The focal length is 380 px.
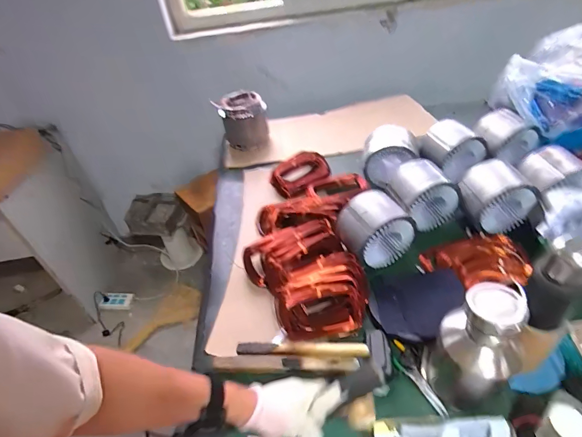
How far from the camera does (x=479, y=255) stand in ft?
2.827

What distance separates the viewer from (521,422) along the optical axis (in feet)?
2.063

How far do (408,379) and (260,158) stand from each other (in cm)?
88.1

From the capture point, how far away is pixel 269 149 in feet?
4.377

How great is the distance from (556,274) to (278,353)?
495 mm

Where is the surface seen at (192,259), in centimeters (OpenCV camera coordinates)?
(-51.4, 21.5, 197.9)

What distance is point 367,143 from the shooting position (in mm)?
1111

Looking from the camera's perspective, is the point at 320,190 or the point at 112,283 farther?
the point at 112,283

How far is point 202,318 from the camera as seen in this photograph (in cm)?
87.7

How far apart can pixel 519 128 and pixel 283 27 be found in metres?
0.941

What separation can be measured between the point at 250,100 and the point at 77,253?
53.56 inches

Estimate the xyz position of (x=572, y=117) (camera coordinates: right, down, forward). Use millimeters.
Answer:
(768, -277, 1040)

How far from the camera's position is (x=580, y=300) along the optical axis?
84.6 centimetres

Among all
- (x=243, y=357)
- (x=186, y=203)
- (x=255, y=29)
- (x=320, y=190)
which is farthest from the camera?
(x=186, y=203)

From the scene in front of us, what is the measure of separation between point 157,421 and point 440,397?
492mm

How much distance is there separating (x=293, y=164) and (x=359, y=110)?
411 millimetres

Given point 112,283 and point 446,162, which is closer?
point 446,162

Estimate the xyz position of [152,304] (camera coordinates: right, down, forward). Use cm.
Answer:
(-67.9, 42.5, 187.3)

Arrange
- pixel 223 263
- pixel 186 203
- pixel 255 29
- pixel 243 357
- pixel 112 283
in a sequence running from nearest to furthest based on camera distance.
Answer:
pixel 243 357 → pixel 223 263 → pixel 255 29 → pixel 186 203 → pixel 112 283

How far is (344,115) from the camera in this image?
1.425 meters

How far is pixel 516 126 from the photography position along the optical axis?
1.079 meters

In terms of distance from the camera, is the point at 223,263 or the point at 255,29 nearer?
the point at 223,263

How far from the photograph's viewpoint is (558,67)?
4.163 feet
